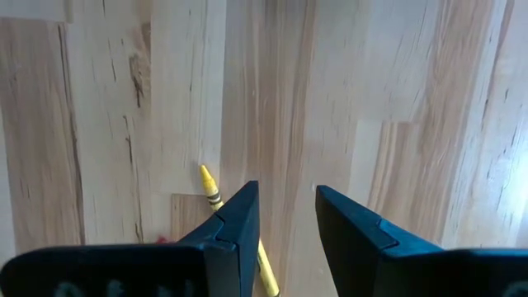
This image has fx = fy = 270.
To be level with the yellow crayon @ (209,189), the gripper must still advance 6 cm.
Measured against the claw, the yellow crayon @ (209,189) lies left.
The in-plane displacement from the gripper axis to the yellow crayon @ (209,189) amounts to 5 cm to the left and 3 cm down.
